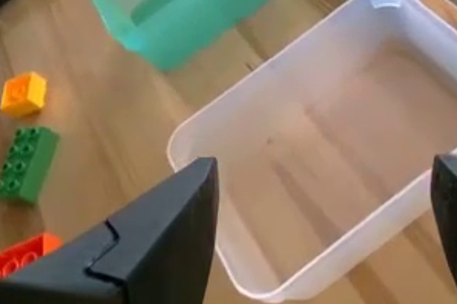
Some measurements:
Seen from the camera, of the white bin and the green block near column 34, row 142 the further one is the green block.
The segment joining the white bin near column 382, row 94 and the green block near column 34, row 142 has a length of 30 cm.
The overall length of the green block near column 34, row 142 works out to 6 cm.
